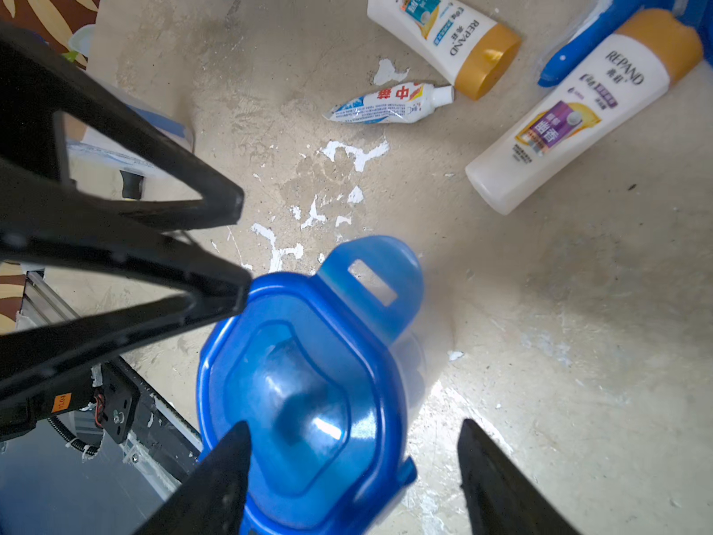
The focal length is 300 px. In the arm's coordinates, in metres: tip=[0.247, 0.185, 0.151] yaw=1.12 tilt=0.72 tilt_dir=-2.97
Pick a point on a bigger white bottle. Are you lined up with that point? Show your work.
Bigger white bottle: at (652, 51)
Spot straight below the gripper: (441, 360)
Offset right in the picture ≈ 0.118 m
Offset up in the picture ≈ 0.163 m
Picture right, in the arm's axes = (cos(yaw), sin(yaw)) = (cos(1.12), sin(1.12)) = (0.436, 0.900)
Picture up, in the arm's axes = (-sin(yaw), cos(yaw)) = (-0.900, 0.436)
Move = offset right × picture right + offset up × picture up = 0.118 × (0.436, 0.900) + 0.163 × (-0.900, 0.436) = (-0.095, 0.177) m
New position = tip + move = (0.247, 0.185) + (-0.095, 0.177) = (0.152, 0.362) m
Length of the move = √((-0.095)² + 0.177²) = 0.201 m
Lined up (within 0.02 m)? 0.201 ≥ 0.02, so no
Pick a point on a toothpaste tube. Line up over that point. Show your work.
Toothpaste tube: at (405, 103)
Spot straight below the gripper: (441, 360)
Offset right in the picture ≈ -0.020 m
Offset up in the picture ≈ 0.180 m
Picture right, in the arm's axes = (cos(yaw), sin(yaw)) = (cos(1.12), sin(1.12)) = (0.436, 0.900)
Picture up, in the arm's axes = (-sin(yaw), cos(yaw)) = (-0.900, 0.436)
Move = offset right × picture right + offset up × picture up = -0.020 × (0.436, 0.900) + 0.180 × (-0.900, 0.436) = (-0.171, 0.060) m
New position = tip + move = (0.247, 0.185) + (-0.171, 0.060) = (0.076, 0.245) m
Length of the move = √((-0.171)² + 0.060²) = 0.181 m
Already lined up (within 0.02 m)? 0.181 ≥ 0.02, so no
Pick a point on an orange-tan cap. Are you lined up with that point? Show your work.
Orange-tan cap: at (489, 60)
Spot straight below the gripper: (441, 360)
Offset right in the picture ≈ 0.039 m
Offset up in the picture ≈ 0.185 m
Picture right, in the arm's axes = (cos(yaw), sin(yaw)) = (cos(1.12), sin(1.12)) = (0.436, 0.900)
Picture up, in the arm's axes = (-sin(yaw), cos(yaw)) = (-0.900, 0.436)
Move = offset right × picture right + offset up × picture up = 0.039 × (0.436, 0.900) + 0.185 × (-0.900, 0.436) = (-0.149, 0.116) m
New position = tip + move = (0.247, 0.185) + (-0.149, 0.116) = (0.098, 0.301) m
Length of the move = √((-0.149)² + 0.116²) = 0.189 m
Lined up (within 0.02 m)? 0.189 ≥ 0.02, so no
